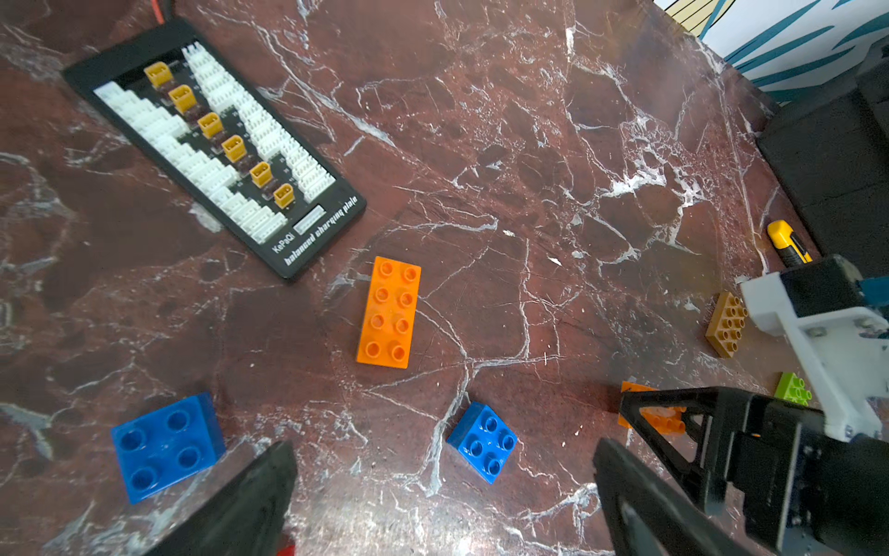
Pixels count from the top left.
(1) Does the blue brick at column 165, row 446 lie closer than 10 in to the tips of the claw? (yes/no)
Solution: Yes.
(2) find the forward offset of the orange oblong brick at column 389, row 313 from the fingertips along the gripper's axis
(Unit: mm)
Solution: About 105 mm.
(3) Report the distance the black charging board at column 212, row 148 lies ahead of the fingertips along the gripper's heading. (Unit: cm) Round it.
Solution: About 12 cm.
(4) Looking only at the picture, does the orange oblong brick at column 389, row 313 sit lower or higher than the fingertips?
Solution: Higher.
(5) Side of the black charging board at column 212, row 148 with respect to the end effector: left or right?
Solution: Left.
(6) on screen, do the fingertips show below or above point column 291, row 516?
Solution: Above.
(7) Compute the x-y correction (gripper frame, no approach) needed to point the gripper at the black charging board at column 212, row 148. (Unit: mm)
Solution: 127 mm to the left, then 70 mm up.
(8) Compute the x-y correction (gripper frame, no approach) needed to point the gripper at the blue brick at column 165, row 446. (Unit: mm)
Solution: 123 mm to the left, then 37 mm down.
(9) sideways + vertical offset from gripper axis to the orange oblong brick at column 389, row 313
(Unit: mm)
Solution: 34 mm to the left, then 20 mm down.
